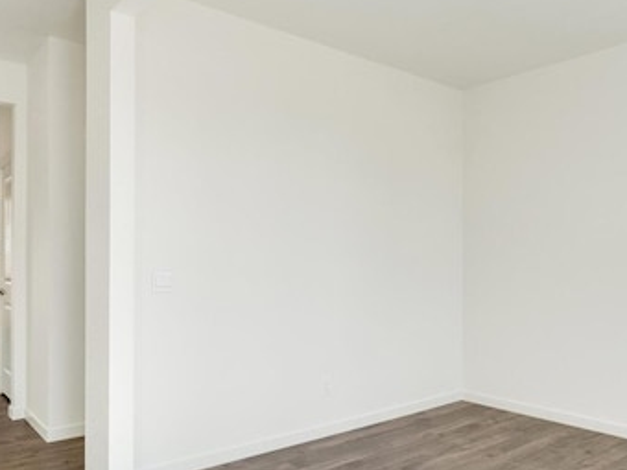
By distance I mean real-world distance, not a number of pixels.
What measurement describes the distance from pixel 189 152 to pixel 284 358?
150 centimetres

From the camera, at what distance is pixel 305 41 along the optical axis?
3.91 metres

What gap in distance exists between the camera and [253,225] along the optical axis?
3.62 m

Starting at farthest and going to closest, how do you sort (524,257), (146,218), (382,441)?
1. (524,257)
2. (382,441)
3. (146,218)

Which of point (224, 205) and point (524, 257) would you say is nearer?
point (224, 205)

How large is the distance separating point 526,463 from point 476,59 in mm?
2928

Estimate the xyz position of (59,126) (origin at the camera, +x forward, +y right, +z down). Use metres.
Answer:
(3.97, -1.78, -0.77)

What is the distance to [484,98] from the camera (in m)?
4.83

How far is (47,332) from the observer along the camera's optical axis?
395 cm

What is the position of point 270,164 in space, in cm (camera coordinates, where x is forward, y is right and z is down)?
(371, -29, -47)

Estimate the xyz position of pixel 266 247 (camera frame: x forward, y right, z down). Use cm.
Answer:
(367, -31, 9)

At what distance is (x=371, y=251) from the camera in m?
4.25

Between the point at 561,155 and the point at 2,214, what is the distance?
5.07 meters

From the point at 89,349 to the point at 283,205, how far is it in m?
1.52

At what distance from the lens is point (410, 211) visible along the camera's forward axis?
14.9ft

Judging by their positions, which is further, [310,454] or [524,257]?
[524,257]

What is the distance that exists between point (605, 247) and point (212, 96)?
298cm

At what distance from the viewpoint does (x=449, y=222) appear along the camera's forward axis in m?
4.85

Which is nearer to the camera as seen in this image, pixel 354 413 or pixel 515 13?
pixel 515 13

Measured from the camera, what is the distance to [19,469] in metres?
3.31

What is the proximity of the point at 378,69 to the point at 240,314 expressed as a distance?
223 cm

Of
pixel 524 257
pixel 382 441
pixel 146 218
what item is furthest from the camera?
pixel 524 257

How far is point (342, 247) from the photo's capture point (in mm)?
4068
